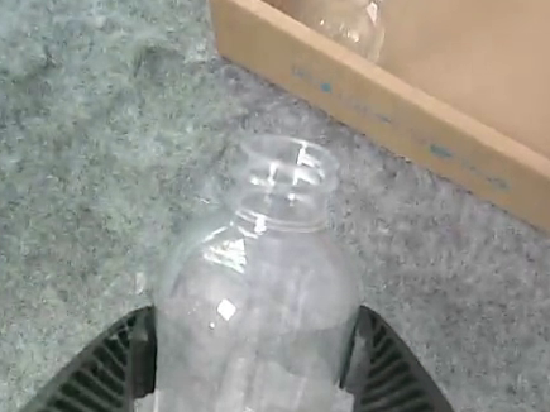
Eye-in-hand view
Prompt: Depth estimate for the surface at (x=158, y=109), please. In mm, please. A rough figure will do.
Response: 231 mm

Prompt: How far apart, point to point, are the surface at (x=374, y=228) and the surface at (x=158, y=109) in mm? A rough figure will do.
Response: 99 mm

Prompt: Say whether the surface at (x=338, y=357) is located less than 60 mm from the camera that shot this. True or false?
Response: false

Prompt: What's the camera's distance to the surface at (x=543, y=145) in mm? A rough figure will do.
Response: 231 mm

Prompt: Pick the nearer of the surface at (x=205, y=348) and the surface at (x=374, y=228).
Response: the surface at (x=205, y=348)

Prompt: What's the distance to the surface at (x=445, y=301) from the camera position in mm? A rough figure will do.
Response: 224 mm

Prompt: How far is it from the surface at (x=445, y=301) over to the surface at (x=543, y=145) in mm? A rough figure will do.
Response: 73 mm

